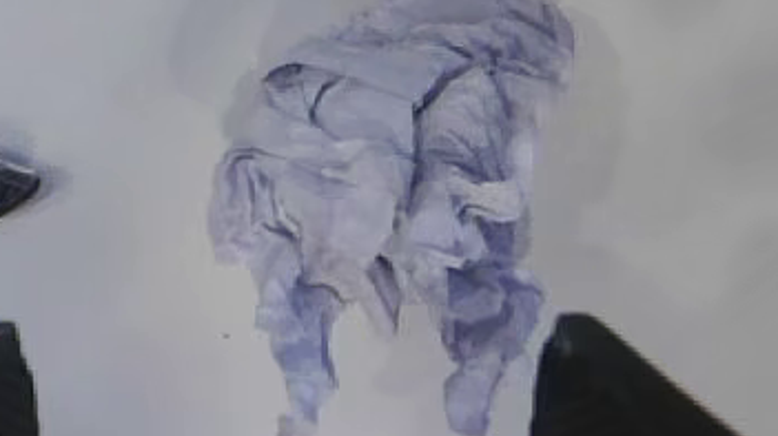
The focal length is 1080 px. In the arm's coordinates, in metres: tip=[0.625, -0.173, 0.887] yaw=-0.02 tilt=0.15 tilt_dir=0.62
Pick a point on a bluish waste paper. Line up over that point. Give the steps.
Bluish waste paper: at (371, 187)
Where the gripper would land: (210, 98)
Error right in the picture: about 0.022 m
Error up in the picture: about -0.003 m
Picture right, in the arm's axes = (cos(yaw), sin(yaw)) = (cos(-0.02), sin(-0.02)) = (1.000, -0.020)
Picture up, in the arm's axes = (-sin(yaw), cos(yaw)) = (0.020, 1.000)
Move = error right * picture right + error up * picture up = 0.022 * (1.000, -0.020) + (-0.003) * (0.020, 1.000) = (0.022, -0.003) m
Target = tip + move = (0.625, -0.173) + (0.022, -0.003) = (0.647, -0.176) m
Distance to move = sqrt(0.022^2 + (-0.003)^2) = 0.022 m
Lined up to begin with (within 0.02 m)? 0.022 >= 0.02, so no
